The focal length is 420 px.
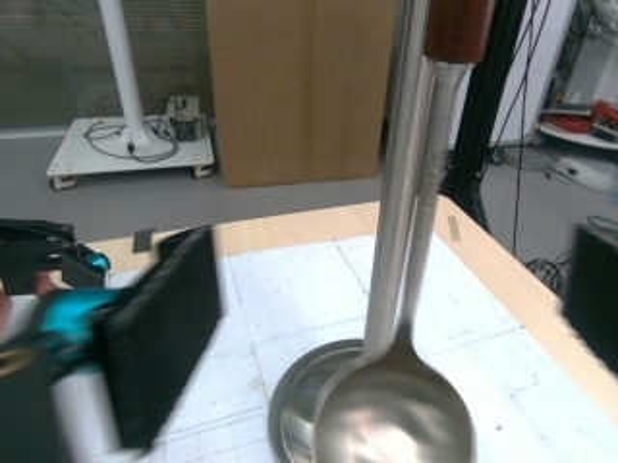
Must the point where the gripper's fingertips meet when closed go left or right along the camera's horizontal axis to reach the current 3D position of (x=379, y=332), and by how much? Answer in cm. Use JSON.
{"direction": "right", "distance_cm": 2.6}

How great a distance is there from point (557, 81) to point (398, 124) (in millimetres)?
2860

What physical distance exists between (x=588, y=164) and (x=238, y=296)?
252.4cm

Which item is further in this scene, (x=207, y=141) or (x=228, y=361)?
(x=207, y=141)

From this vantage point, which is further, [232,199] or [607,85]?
[607,85]

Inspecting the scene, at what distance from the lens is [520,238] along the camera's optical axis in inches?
66.79

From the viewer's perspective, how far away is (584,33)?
2305 mm

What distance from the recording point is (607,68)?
2.293 meters

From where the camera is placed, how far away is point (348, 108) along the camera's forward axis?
71.45 inches

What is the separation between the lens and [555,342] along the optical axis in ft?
1.261

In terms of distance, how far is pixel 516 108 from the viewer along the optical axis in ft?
6.745

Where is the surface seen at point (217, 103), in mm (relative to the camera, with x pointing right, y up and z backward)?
(-363, 514, -1717)

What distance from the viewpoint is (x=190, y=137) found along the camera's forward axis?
2113mm

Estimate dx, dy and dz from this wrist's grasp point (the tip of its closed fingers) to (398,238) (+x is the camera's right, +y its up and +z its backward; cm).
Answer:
(3.1, 0.3, -12.0)

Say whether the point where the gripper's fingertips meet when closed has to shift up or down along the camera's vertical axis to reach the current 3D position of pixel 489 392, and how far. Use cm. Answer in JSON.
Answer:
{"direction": "down", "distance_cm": 12.9}

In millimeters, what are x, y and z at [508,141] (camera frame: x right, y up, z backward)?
(1080, 486, -2175)

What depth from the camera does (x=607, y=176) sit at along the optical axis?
2.154 metres

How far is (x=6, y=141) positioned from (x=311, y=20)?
1.767 meters

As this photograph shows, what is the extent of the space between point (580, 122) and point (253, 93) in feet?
6.407

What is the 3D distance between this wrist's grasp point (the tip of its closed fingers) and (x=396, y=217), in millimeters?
117

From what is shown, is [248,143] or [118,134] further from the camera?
[118,134]

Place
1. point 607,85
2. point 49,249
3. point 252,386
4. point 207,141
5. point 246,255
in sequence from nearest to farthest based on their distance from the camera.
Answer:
1. point 49,249
2. point 252,386
3. point 246,255
4. point 207,141
5. point 607,85

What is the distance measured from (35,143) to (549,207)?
8.550ft

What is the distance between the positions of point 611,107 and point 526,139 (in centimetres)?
58.9

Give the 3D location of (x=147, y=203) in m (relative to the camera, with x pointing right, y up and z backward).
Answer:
(-0.668, 0.117, -1.820)

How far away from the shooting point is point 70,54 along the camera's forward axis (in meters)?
2.222

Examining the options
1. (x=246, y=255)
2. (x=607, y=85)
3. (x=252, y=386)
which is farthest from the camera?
(x=607, y=85)
